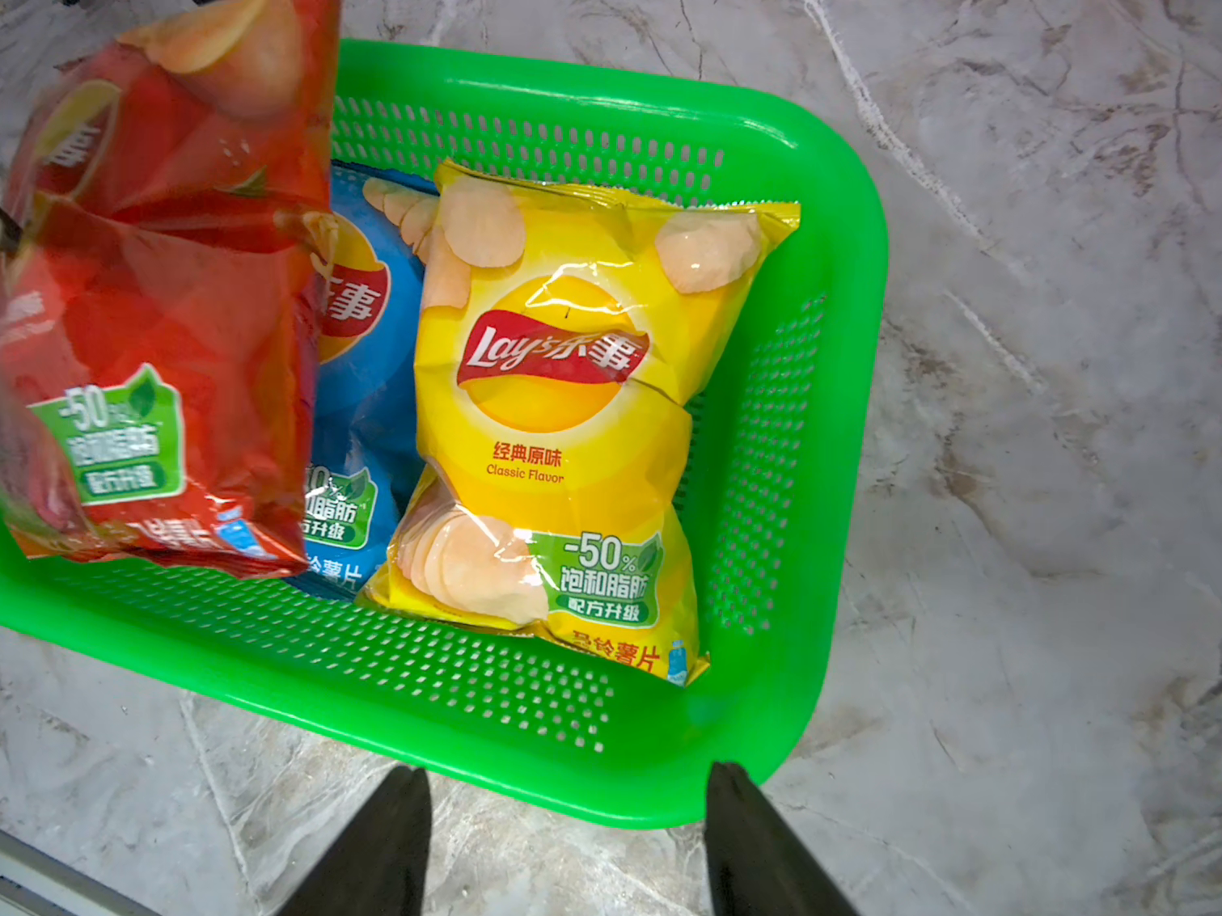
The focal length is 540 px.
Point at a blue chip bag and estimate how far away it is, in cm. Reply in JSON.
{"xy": [365, 466], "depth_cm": 25.5}
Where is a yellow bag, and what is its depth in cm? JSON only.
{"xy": [587, 288], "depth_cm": 23.0}
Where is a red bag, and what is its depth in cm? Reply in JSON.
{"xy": [150, 328], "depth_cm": 18.1}
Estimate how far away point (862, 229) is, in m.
0.205
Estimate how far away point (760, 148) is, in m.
0.226
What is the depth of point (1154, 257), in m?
0.286
